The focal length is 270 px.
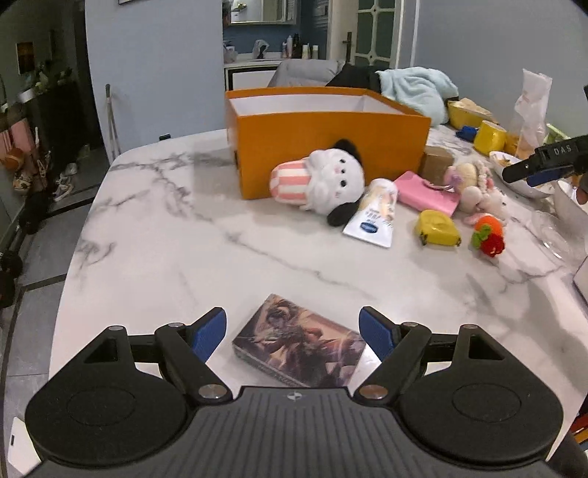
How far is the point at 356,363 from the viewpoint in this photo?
0.18m

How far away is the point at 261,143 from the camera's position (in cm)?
31.5

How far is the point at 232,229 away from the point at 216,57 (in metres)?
1.73

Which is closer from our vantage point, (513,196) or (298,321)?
(298,321)

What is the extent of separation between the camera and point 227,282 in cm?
26.0

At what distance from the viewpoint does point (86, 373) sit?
0.06 metres

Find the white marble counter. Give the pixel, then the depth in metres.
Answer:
(154, 235), 0.310 metres

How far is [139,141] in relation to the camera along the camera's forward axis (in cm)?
159.8

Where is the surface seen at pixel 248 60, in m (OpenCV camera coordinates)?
(-0.372, -1.511, 1.842)

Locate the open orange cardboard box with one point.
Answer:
(323, 147)

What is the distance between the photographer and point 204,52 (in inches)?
55.09

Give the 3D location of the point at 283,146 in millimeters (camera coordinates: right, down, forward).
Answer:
(-13, -124, 326)

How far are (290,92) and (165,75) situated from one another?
58.43 inches

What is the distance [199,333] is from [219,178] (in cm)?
34.9

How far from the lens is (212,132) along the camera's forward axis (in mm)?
587

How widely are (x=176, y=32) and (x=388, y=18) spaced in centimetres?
132.0

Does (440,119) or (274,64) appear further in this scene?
(274,64)

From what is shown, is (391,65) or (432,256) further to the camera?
(391,65)

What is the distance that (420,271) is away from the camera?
0.910 ft
